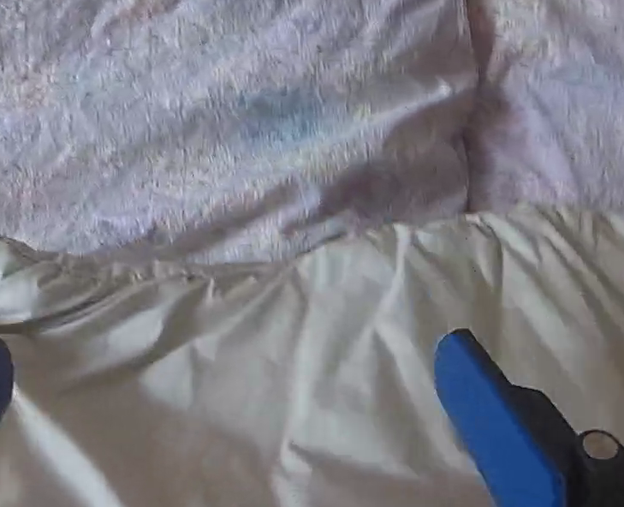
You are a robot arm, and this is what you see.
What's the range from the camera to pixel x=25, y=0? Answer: 26.9 cm
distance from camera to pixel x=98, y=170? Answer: 30.5 cm
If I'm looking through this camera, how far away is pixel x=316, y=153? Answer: 31.5 cm
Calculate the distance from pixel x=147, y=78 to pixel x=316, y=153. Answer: 11.6 cm
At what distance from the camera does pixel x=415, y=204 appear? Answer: 34.9 cm
